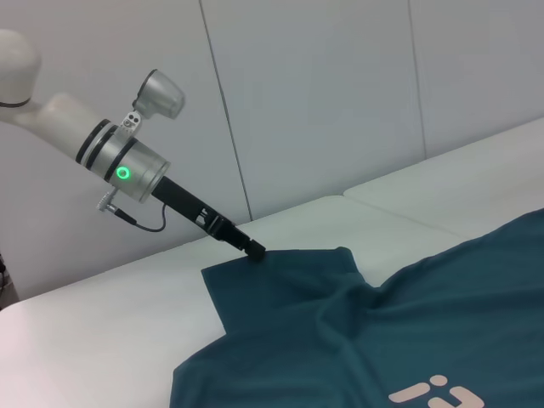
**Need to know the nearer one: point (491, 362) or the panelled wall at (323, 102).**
The nearer to the camera, of point (491, 362) and the panelled wall at (323, 102), is point (491, 362).

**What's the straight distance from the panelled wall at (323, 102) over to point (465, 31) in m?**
Straight-line distance, the panelled wall at (323, 102) to point (465, 31): 0.344 m.

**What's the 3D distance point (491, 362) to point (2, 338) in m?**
The 3D distance between point (491, 362) and point (2, 338) comes to 0.596 m.

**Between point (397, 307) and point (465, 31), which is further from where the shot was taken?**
Given point (465, 31) and point (397, 307), the farther one from the lens is point (465, 31).

